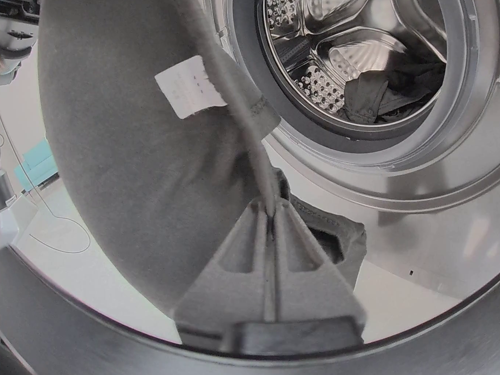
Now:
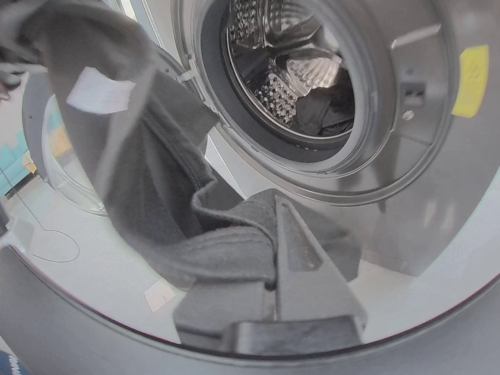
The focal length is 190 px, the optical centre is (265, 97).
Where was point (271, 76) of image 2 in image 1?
[312, 67]
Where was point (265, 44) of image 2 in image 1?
[304, 31]
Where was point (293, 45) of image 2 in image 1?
[336, 29]
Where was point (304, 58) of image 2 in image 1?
[350, 44]
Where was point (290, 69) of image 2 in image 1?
[333, 59]
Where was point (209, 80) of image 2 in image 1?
[244, 61]
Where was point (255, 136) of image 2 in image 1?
[297, 125]
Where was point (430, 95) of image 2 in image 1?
out of view
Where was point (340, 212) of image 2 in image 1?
[405, 223]
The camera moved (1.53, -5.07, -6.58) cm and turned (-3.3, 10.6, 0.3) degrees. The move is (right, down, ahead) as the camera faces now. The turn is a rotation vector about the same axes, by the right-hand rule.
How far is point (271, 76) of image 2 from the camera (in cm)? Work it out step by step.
Same point in image 1: (312, 67)
Lens distortion: small
Corrected for the turn = (312, 67) rotated by (3.3, -10.6, -0.3) degrees = (276, 56)
Disparity in y = 56 − 76 = -20 px
Pixels from centre = 56 − 97 = -41 px
Depth = (focal length × move down − pixels from centre × move ahead) / disparity = (190 × (-5.07) − (-41) × (-6.58)) / (-20) = (-963.3 − 269.78) / (-20) = -1233.08 / (-20) = 61.7 cm
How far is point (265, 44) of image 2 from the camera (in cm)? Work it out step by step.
Same point in image 1: (304, 31)
Lens distortion: small
Corrected for the turn = (304, 31) rotated by (3.3, -10.6, -0.3) degrees = (268, 20)
Disparity in y = 20 − 44 = -24 px
Pixels from centre = 20 − 97 = -77 px
Depth = (focal length × move down − pixels from centre × move ahead) / disparity = (190 × (-5.07) − (-77) × (-6.58)) / (-24) = (-963.3 − 506.66) / (-24) = -1469.96 / (-24) = 61.2 cm
